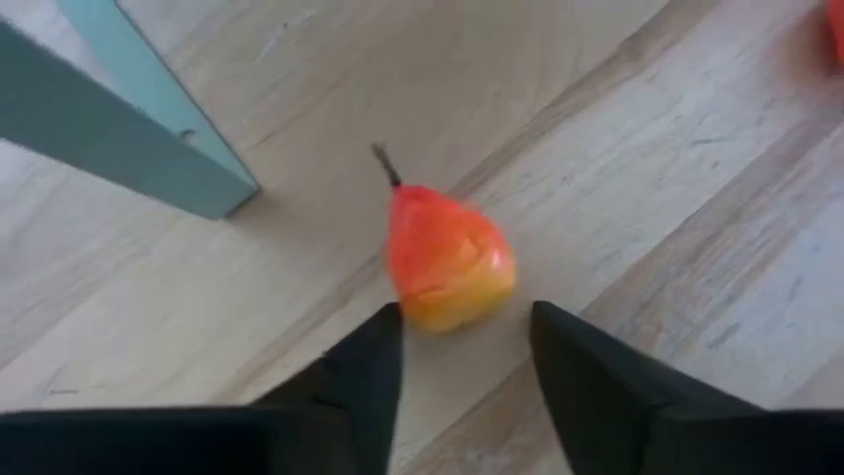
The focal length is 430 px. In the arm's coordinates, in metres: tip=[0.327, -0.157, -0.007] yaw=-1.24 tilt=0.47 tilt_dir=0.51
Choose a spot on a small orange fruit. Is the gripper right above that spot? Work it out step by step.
Small orange fruit: pixel (447, 257)
Where the gripper would land: (464, 316)
Offset right in the image ≈ -0.004 m
Offset up in the image ≈ 0.014 m
Image right, in the arm's axes = (cos(yaw), sin(yaw)) = (cos(-1.24), sin(-1.24)) = (0.325, -0.946)
Image up, in the arm's axes = (-sin(yaw), cos(yaw)) = (0.946, 0.325)
Move = offset right * image right + offset up * image up = -0.004 * (0.325, -0.946) + 0.014 * (0.946, 0.325) = (0.012, 0.008) m
Goal = tip + move = (0.327, -0.157) + (0.012, 0.008) = (0.339, -0.149) m
Distance to move = sqrt(0.012^2 + 0.008^2) = 0.014 m
Lined up (within 0.02 m)? 0.014 < 0.02, so yes
